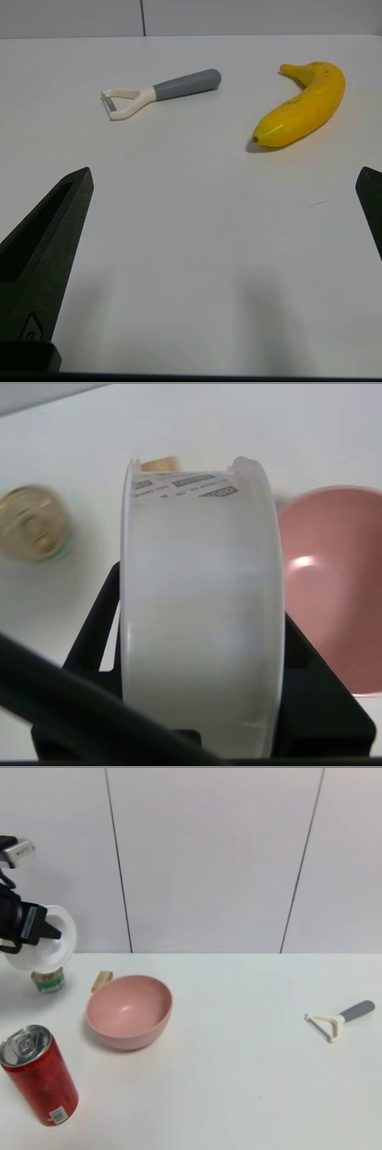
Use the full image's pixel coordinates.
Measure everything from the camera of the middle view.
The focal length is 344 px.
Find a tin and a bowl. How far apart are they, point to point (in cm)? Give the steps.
Tin: pixel (31, 522), depth ≈ 29.5 cm
Bowl: pixel (369, 591), depth ≈ 29.1 cm
Difference in the image plane ≈ 29.6 cm
Depth difference = 29.5 − 29.1 = 0.4 cm
Straight-line distance = √(difference in the image plane² + depth difference²) = √(29.6² + 0.4²) = 29.6 cm
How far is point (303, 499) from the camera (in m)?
0.26
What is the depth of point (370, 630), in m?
0.28
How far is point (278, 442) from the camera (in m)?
0.33
